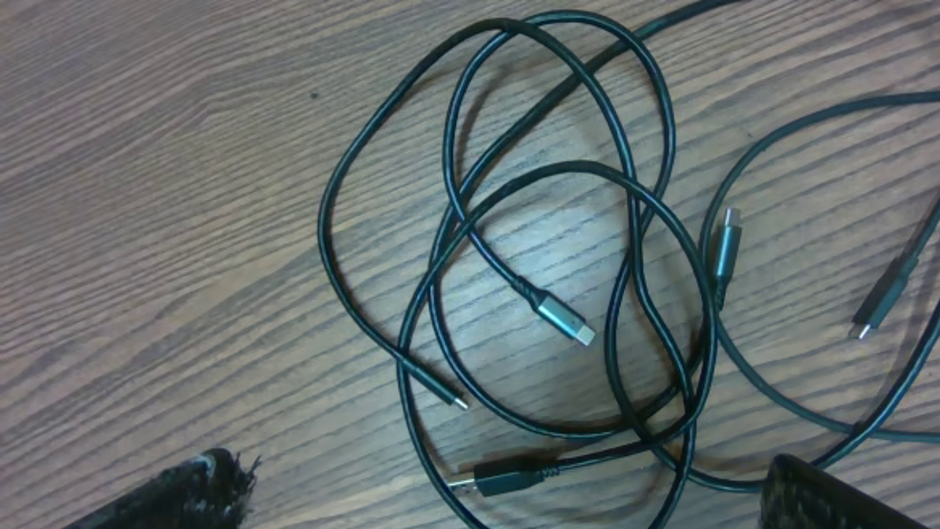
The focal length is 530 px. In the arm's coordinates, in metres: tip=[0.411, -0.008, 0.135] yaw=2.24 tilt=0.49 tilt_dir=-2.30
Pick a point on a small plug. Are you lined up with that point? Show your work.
Small plug: pixel (890, 284)
Spot straight below the gripper: (540, 380)
Gap right in the picture ≈ 0.145 m
Gap up in the picture ≈ 0.043 m
Picture right, in the arm's axes = (cos(yaw), sin(yaw)) = (cos(2.24), sin(2.24)) = (-0.620, 0.784)
Picture up, in the arm's axes = (-sin(yaw), cos(yaw)) = (-0.784, -0.620)
Move = gap right × picture right + gap up × picture up = 0.145 × (-0.620, 0.784) + 0.043 × (-0.784, -0.620) = (-0.124, 0.087) m
New position = tip + move = (0.411, -0.008) + (-0.124, 0.087) = (0.287, 0.079) m
Distance to move = √((-0.124)² + 0.087²) = 0.151 m
Lined up (within 0.02 m)? 0.151 ≥ 0.02, so no
